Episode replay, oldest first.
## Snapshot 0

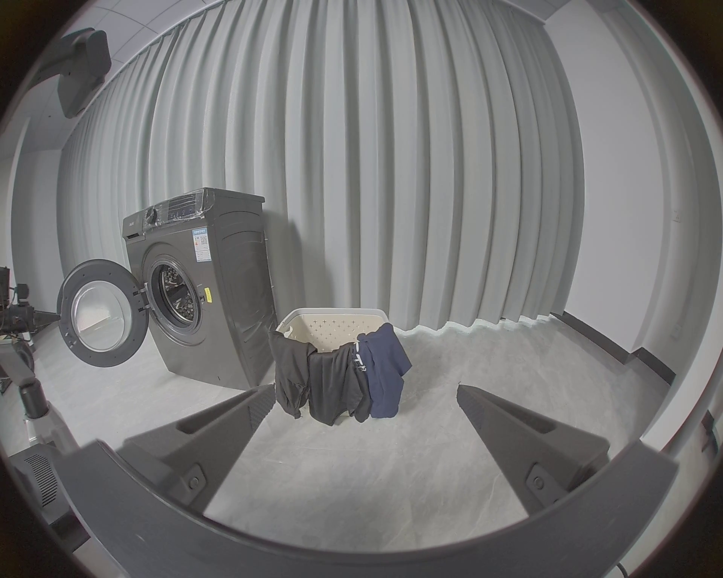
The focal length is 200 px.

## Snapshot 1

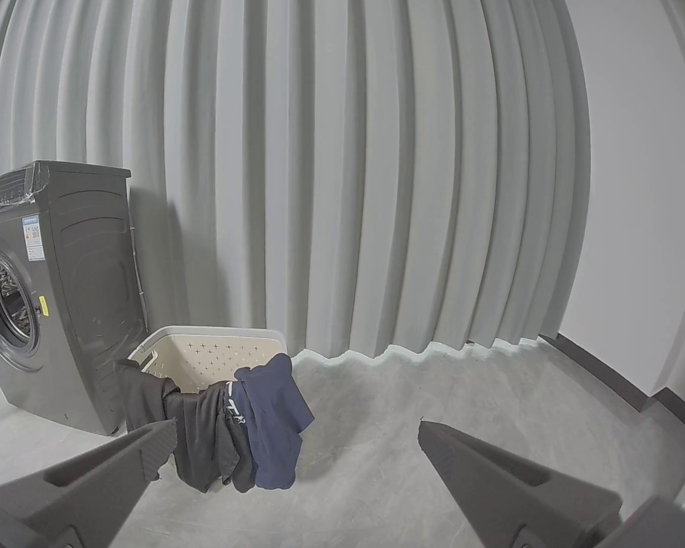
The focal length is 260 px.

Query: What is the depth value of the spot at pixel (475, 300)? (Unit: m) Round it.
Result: about 1.22 m
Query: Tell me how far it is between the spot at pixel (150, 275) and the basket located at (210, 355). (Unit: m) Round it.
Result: about 0.52 m
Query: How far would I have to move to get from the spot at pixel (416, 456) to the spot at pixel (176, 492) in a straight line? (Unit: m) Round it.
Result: about 0.69 m
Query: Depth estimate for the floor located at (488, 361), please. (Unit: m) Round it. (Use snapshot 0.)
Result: about 0.92 m
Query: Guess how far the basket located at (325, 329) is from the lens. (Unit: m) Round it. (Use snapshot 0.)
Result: about 0.81 m
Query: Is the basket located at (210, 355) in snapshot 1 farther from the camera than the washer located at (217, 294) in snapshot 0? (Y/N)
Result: Y
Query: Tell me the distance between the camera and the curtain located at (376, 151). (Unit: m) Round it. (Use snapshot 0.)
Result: about 0.88 m
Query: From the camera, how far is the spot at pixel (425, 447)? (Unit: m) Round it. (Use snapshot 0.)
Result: about 0.53 m
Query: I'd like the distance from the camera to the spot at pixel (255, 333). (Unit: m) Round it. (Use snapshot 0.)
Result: about 0.80 m
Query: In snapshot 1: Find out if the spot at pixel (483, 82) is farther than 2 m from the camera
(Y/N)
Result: N
